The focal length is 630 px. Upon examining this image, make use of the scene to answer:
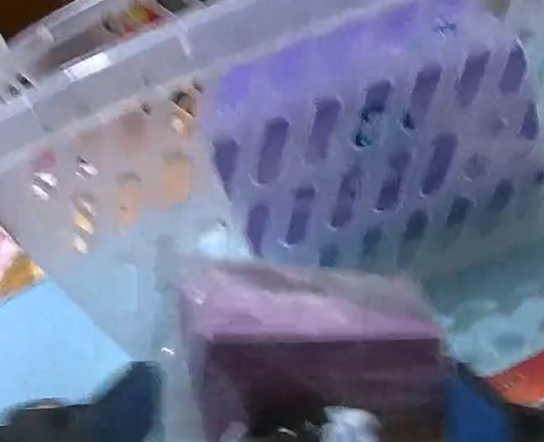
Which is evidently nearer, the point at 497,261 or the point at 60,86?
the point at 60,86

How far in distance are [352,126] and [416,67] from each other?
0.088 feet

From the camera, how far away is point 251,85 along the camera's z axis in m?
0.178

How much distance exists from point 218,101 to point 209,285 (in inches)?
2.23

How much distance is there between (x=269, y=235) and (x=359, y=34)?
2.99 inches

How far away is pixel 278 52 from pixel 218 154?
3.8cm

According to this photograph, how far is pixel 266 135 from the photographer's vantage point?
0.621 feet

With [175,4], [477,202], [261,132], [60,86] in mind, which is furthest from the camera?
[175,4]

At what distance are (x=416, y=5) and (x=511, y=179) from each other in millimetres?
77

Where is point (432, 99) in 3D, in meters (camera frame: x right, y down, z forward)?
(0.049, -0.038, 0.188)

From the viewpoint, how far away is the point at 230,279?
0.510 feet

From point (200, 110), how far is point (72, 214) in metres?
0.056

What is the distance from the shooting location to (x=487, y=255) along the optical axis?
0.756 feet

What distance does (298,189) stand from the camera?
20.3cm

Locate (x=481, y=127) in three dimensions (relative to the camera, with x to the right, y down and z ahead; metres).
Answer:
(0.068, -0.031, 0.196)

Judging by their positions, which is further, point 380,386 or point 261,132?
point 261,132

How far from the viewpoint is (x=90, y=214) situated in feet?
0.653

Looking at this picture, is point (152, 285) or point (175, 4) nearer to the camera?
point (152, 285)

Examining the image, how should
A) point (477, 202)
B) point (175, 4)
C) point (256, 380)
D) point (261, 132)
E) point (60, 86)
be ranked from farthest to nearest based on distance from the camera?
point (175, 4)
point (477, 202)
point (261, 132)
point (60, 86)
point (256, 380)

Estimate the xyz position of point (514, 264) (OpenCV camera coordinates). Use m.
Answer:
(0.091, 0.016, 0.225)

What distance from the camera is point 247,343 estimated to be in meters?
0.135

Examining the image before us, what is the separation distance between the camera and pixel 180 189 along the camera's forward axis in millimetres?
198

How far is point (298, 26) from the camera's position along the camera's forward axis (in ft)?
0.525
